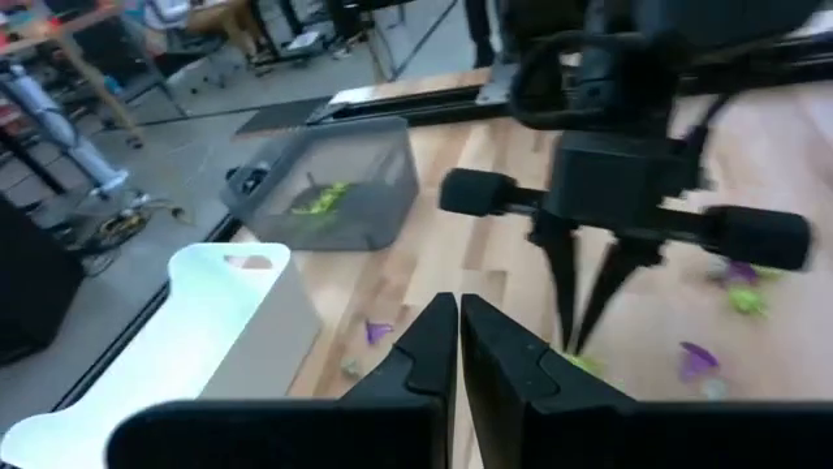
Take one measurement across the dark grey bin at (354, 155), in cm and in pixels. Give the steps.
Physical span: about 21.3 cm
Edges: (226, 203), (417, 179)
Span in the image = sqrt((417 - 226)^2 + (203 - 179)^2) = 193 px
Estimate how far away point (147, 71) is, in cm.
406.6
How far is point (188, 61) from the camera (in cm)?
451.4
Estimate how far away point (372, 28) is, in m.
1.03
